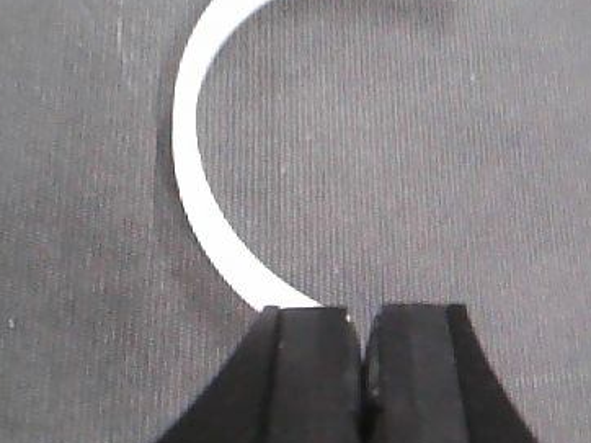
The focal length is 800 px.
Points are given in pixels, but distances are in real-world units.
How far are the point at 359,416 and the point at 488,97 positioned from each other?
27.1 cm

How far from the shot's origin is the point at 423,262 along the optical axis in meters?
0.32

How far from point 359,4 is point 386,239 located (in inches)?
4.00

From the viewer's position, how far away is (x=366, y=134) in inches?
12.72

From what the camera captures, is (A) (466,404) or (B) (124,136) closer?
(A) (466,404)

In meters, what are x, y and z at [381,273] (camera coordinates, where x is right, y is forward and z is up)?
(0.033, 0.311, -0.020)

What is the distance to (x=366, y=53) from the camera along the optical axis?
0.33 m

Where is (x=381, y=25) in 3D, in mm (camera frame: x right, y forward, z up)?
(36, 335, 83)

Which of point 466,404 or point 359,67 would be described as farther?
point 359,67

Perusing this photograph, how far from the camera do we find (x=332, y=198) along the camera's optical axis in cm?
31.4

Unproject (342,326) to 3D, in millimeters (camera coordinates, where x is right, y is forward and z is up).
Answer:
(6, 103, -13)

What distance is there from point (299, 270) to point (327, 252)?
13 millimetres

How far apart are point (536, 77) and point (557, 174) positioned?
1.74 inches

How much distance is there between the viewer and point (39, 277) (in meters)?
0.29

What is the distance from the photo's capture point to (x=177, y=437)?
0.09 m

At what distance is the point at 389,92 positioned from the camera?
329 mm

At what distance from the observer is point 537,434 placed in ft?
1.02

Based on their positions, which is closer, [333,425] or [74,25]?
[333,425]

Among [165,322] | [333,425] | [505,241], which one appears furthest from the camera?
[505,241]

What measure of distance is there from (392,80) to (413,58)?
0.01 metres

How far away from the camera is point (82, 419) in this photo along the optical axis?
282 mm

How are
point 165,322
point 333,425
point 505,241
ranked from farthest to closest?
point 505,241
point 165,322
point 333,425

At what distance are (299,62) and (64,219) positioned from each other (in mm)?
108
